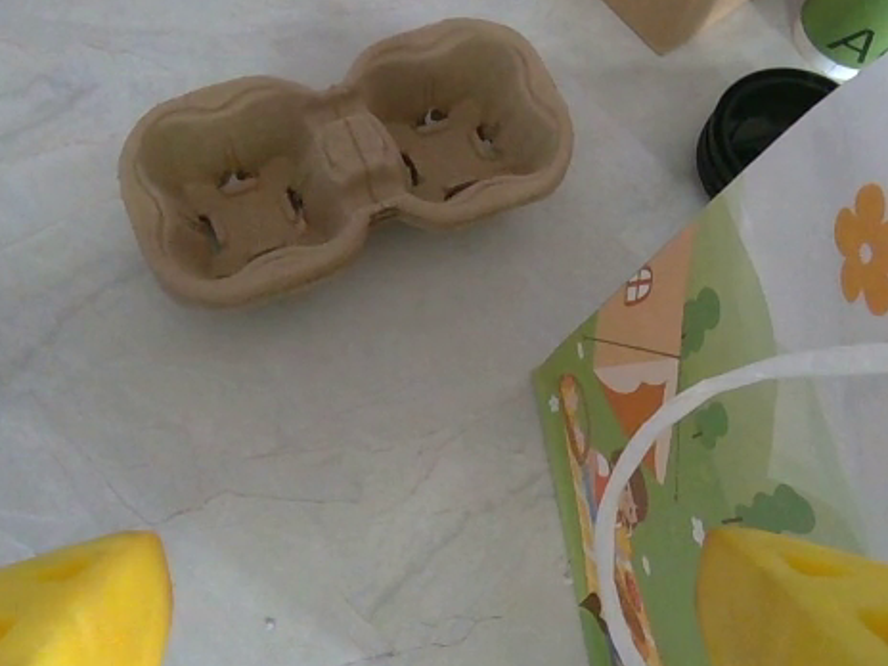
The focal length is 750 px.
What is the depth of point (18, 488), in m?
0.332
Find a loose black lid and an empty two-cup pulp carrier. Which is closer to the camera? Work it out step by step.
Loose black lid: pixel (762, 123), depth ≈ 42.6 cm
Empty two-cup pulp carrier: pixel (341, 161), depth ≈ 35.2 cm
Comparison: 35.2 < 42.6
Answer: empty two-cup pulp carrier
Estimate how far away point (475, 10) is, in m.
0.466
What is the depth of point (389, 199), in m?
0.351
